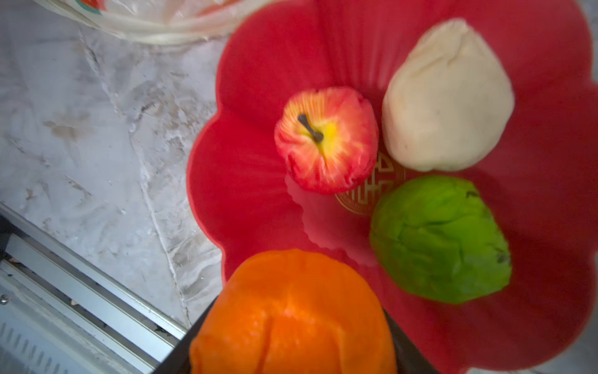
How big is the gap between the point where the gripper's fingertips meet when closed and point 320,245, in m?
0.087

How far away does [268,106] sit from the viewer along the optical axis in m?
0.163

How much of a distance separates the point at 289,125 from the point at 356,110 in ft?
0.120

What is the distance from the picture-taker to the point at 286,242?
171mm

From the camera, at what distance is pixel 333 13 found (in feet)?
0.465

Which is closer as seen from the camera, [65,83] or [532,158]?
[532,158]

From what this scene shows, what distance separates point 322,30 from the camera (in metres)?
0.146

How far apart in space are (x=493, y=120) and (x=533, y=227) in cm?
8.2

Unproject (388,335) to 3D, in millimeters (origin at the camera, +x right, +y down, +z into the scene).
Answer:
(29, 43, 64)

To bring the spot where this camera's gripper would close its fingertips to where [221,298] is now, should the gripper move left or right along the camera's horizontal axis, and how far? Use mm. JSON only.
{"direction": "left", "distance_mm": 24}

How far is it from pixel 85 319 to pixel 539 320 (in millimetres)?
375

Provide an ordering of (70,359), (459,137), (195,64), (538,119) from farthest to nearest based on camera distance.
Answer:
(70,359) → (195,64) → (538,119) → (459,137)

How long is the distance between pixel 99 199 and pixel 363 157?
0.257 metres

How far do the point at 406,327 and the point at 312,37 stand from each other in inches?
7.92

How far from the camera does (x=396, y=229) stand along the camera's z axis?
0.406ft

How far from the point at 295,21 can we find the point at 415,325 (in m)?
0.211

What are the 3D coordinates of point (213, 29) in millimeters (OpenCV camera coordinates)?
(-74, -132, 190)

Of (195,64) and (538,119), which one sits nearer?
(538,119)

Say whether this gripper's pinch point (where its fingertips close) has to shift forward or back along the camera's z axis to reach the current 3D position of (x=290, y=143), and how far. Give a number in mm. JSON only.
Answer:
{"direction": "forward", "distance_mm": 24}

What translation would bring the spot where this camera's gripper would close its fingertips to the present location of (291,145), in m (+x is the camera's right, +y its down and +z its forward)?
(-0.003, -0.072, 0.024)

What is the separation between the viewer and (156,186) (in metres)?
0.203

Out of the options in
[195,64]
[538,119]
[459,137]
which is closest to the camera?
[459,137]

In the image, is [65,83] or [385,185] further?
[65,83]

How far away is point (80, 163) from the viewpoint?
21.5 centimetres

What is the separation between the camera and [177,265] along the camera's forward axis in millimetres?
201

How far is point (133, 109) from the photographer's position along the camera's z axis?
20.6cm

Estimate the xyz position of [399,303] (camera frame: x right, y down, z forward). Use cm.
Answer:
(8.0, 8.3, 15.9)
